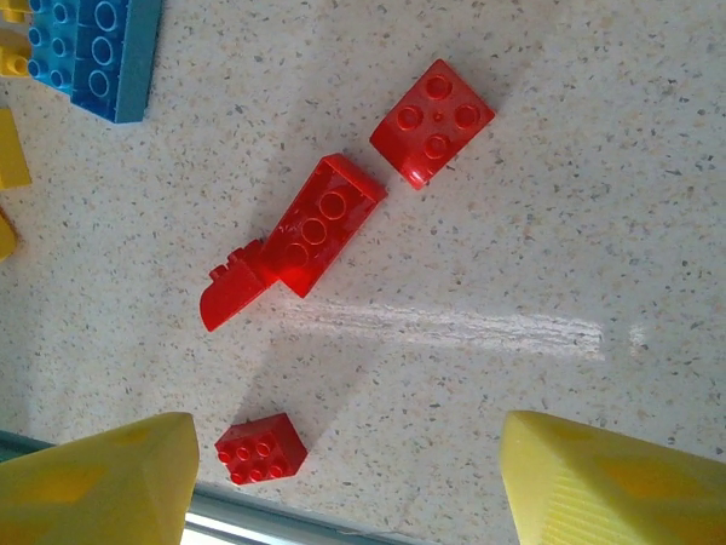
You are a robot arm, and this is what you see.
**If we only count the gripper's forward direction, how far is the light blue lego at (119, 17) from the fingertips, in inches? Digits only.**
7.2

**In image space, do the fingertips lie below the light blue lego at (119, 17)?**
yes

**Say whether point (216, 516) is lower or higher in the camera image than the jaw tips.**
lower

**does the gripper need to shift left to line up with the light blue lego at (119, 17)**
yes

